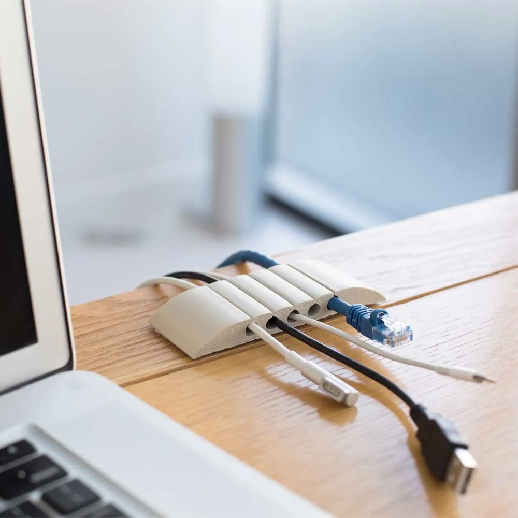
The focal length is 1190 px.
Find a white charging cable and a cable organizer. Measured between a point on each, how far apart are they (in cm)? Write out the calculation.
White charging cable: at (287, 354), depth: about 60.3 cm
Cable organizer: at (254, 303), depth: about 63.1 cm
Gap across the image: about 3.0 cm
Depth gap = 63.1 - 60.3 = 2.8 cm
Total distance = sqrt(gap across the image^2 + depth gap^2) = sqrt(3.0^2 + 2.8^2) = 4.1 cm
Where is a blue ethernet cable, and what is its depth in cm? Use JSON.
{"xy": [351, 312], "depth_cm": 63.4}
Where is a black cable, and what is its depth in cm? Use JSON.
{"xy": [427, 422], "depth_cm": 54.0}
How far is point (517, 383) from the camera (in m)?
0.596
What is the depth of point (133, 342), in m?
0.635
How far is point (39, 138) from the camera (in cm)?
53.1
